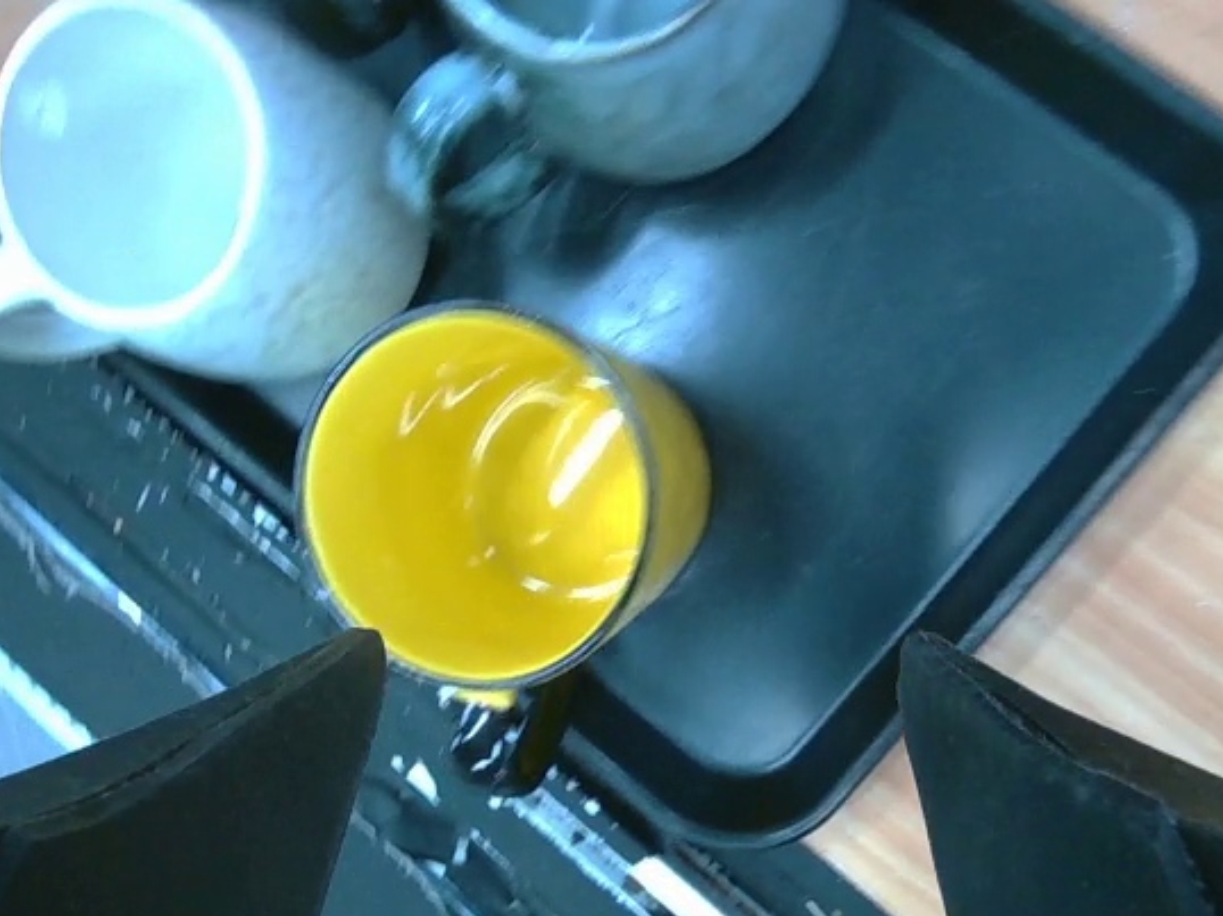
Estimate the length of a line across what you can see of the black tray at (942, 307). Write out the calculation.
Actual size ≈ 17.3 cm
Edge pixels: (598, 180), (1043, 568)
Size in pixels = √((1043 − 598)² + (568 − 180)²) = 590 px
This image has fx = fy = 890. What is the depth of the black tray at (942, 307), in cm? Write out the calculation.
Depth = focal length × actual size ÷ size in pixels = 890 × 17.3 ÷ 590 = 26.1 cm
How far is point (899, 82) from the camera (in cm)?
25.0
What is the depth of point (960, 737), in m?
0.12
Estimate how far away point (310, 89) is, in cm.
21.2
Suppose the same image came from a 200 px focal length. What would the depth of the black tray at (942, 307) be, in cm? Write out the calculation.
Depth = focal length × actual size ÷ size in pixels = 200 × 17.3 ÷ 590 = 5.9 cm
